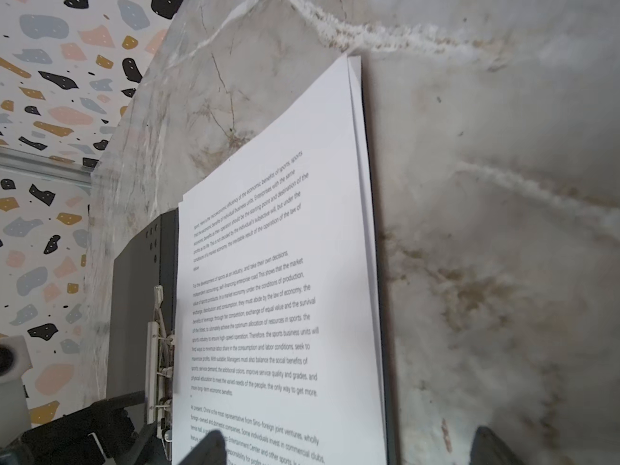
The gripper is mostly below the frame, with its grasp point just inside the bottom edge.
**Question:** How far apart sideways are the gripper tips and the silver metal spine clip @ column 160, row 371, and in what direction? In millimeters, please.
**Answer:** Left: 154 mm

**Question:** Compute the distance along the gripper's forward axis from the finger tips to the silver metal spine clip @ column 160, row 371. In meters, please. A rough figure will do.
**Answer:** 0.14 m

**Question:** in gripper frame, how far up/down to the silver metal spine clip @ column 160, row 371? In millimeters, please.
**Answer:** Down: 105 mm

